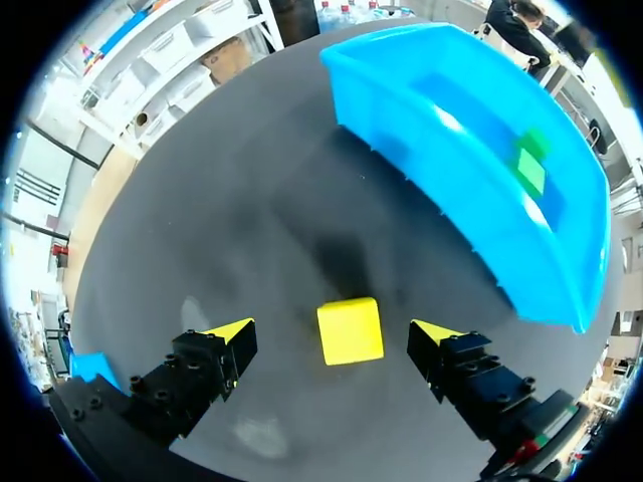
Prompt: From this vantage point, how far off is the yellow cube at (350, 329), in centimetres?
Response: 9.9 centimetres

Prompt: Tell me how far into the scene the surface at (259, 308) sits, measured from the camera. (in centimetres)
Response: 13.5 centimetres

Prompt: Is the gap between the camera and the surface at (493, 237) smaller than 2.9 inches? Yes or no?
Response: no

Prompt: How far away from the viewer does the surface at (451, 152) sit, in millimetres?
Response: 83 millimetres

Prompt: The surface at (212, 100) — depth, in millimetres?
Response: 183 millimetres

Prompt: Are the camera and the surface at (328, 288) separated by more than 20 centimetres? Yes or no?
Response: no

